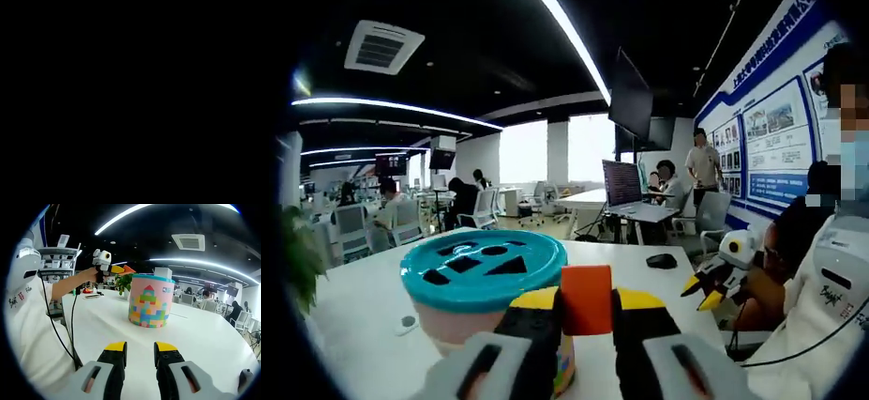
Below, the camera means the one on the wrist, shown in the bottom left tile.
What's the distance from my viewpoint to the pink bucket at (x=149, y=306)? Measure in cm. 31.9
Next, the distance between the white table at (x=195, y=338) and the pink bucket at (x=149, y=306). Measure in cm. 23.0
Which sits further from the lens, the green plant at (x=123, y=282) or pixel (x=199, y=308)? pixel (x=199, y=308)
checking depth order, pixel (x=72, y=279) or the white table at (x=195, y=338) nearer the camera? white table at (x=195, y=338)
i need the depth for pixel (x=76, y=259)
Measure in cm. 160.1
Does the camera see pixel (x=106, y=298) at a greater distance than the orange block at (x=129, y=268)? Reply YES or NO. YES.
